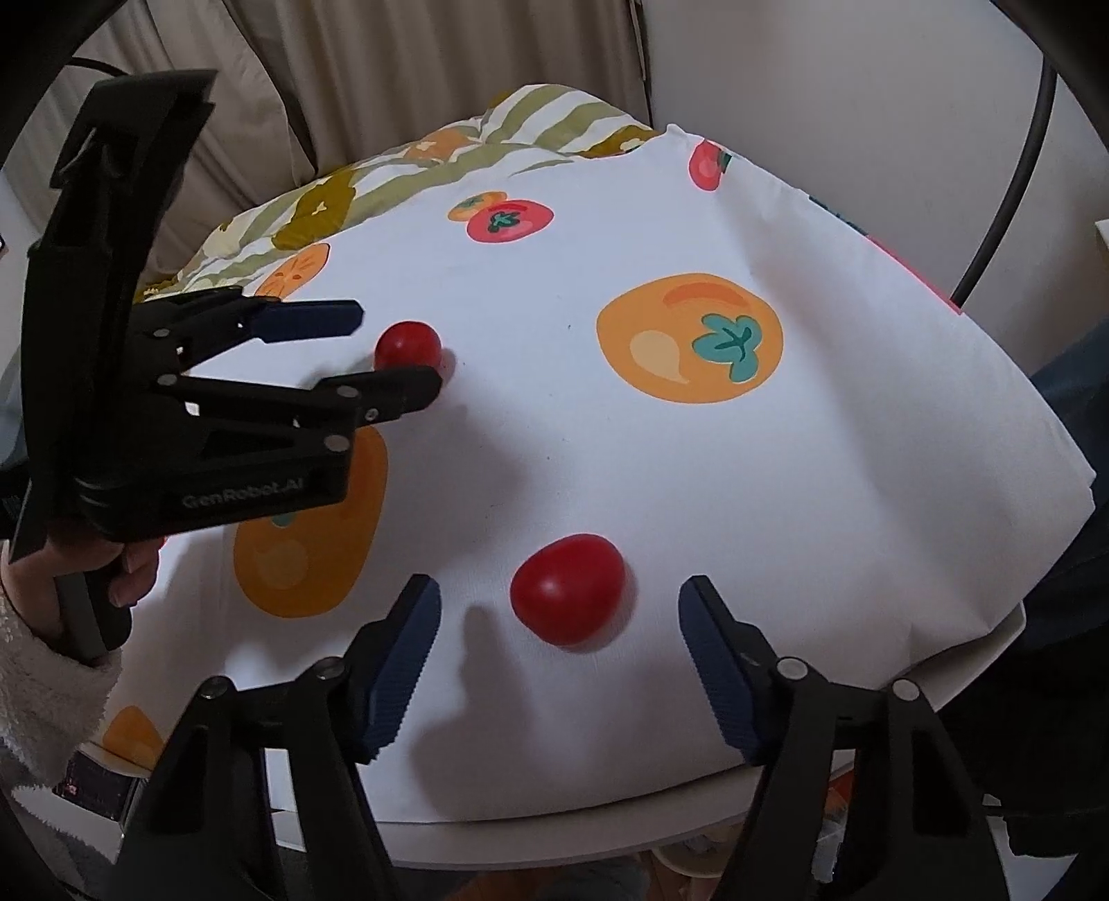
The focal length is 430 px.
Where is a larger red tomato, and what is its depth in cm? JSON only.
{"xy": [568, 589], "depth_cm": 11.4}
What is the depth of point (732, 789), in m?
0.090
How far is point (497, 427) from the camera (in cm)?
17.2
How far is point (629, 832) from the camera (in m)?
0.088
